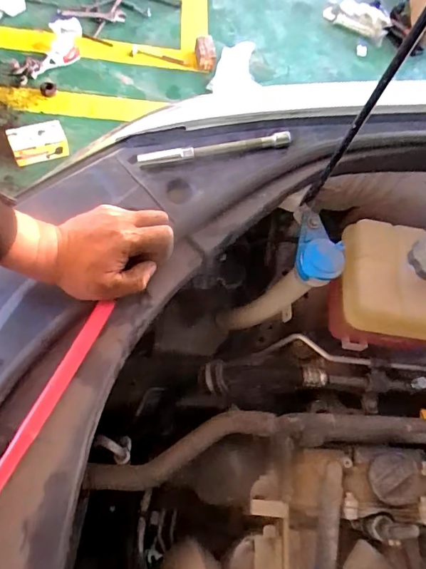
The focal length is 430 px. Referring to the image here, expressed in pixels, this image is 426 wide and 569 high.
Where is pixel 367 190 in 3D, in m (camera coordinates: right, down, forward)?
(0.206, -0.125, 0.578)

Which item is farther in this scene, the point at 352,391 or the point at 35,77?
the point at 35,77

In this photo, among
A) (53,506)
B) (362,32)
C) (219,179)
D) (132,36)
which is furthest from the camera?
(362,32)

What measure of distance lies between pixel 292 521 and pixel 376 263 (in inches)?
12.96

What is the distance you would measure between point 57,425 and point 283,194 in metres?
0.335

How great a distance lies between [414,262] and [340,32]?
6.998ft

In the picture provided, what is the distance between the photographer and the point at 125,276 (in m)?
0.417

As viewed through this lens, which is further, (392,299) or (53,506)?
(392,299)

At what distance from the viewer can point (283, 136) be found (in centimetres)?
51.0

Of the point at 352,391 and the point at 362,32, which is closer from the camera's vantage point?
the point at 352,391

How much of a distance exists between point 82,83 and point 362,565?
163.2 cm

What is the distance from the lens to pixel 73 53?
147.8cm

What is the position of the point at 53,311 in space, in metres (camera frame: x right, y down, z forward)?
(-0.156, 0.027, 0.424)

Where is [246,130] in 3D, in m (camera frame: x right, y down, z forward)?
(0.040, -0.186, 0.524)

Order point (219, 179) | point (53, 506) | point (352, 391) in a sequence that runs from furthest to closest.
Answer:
point (352, 391) → point (219, 179) → point (53, 506)

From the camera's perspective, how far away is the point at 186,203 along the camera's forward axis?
1.590 feet

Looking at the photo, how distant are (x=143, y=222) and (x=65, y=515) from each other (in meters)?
0.265

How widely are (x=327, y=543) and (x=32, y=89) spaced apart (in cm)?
160.2

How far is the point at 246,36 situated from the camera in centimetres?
193.0

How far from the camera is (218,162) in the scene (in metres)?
0.506

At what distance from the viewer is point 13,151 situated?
4.568ft

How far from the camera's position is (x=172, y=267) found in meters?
0.461

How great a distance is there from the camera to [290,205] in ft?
1.711
